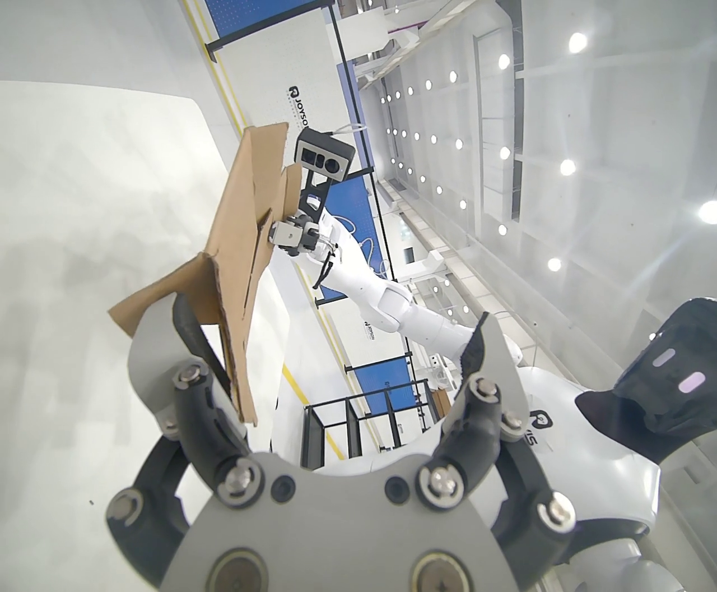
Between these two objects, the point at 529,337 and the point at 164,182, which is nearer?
the point at 164,182

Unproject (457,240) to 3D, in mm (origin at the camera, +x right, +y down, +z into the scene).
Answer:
(2482, -1303, 5719)

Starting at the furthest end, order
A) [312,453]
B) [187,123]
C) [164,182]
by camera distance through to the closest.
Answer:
[312,453]
[187,123]
[164,182]

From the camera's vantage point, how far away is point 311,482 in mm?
58

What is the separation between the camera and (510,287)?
14.885ft

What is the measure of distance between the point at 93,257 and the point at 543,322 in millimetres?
5013

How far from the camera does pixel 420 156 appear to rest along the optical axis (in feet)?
19.341

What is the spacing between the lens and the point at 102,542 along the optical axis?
186 mm

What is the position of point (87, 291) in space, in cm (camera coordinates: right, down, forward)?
(-23.5, -0.8, 23.5)

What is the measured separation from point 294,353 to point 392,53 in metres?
5.584

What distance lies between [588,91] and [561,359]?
10.936 ft

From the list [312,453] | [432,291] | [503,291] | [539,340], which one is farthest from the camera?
[432,291]

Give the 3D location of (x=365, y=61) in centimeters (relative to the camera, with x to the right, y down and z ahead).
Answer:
(44.3, -458.7, 493.5)

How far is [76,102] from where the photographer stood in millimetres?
255

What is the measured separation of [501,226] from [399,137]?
3285mm

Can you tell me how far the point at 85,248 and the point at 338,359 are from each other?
12.591 feet

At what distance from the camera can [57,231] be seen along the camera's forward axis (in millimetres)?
219

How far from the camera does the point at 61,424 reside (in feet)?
0.611

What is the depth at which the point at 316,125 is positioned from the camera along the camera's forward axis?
256.9 cm

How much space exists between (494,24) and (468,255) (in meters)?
3.520

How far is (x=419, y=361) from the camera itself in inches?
178.72

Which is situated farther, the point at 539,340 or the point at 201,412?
the point at 539,340

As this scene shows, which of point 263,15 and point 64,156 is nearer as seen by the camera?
point 64,156
